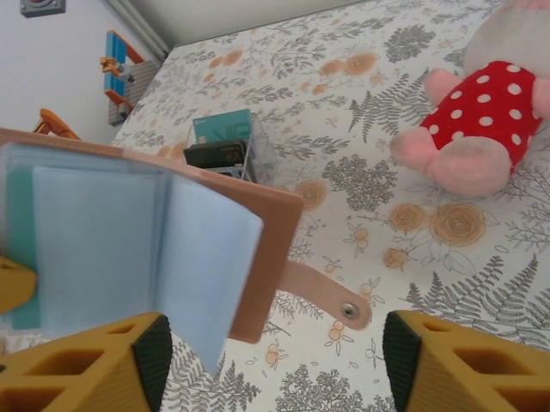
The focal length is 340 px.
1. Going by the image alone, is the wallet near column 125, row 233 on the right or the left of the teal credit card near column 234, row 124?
left
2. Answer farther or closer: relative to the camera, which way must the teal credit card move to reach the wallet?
closer
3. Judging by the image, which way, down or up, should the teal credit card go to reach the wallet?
down
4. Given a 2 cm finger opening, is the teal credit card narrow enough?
no
